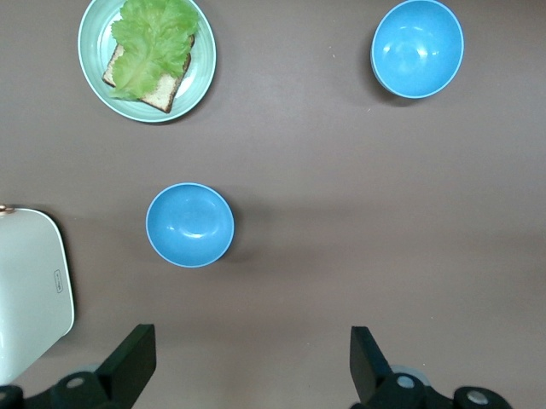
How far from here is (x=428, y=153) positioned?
550 mm

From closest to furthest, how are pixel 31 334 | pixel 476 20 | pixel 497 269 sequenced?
pixel 31 334
pixel 476 20
pixel 497 269

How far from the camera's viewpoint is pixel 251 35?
0.503 metres

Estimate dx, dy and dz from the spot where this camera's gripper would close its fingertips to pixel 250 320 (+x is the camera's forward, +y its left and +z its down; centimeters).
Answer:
(43.5, 3.6, 14.2)

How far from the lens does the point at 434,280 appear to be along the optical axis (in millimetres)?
597

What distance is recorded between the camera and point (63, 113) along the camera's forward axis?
20.29 inches

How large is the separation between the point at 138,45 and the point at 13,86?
21.7cm

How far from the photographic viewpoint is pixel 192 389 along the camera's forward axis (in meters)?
0.624

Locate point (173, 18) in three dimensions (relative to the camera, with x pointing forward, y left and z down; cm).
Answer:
(45.8, 14.2, -26.6)

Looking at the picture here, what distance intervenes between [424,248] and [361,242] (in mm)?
115

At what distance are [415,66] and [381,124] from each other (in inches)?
3.95

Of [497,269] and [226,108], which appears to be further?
[497,269]

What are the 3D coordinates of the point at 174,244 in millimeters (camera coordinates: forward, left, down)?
(535, 164, 58)

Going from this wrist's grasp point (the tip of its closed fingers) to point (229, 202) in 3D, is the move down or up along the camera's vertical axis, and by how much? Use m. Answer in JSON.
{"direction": "up", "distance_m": 0.072}

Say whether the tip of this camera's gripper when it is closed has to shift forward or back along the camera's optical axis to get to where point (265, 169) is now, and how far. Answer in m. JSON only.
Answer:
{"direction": "forward", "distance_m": 0.381}

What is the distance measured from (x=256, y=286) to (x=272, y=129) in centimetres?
27.4

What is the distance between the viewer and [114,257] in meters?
0.566

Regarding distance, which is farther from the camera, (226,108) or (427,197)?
(427,197)

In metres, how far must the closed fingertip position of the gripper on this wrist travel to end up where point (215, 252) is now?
0.371

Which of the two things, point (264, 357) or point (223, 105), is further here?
point (264, 357)

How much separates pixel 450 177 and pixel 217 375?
1.814 feet

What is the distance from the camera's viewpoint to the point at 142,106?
1.664 feet

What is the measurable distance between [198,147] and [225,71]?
127 mm

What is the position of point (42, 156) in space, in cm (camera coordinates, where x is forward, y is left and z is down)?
(52.7, 37.6, -8.4)

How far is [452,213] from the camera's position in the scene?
0.573 metres

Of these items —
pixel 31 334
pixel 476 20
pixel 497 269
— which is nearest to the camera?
pixel 31 334

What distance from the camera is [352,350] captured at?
14.4cm
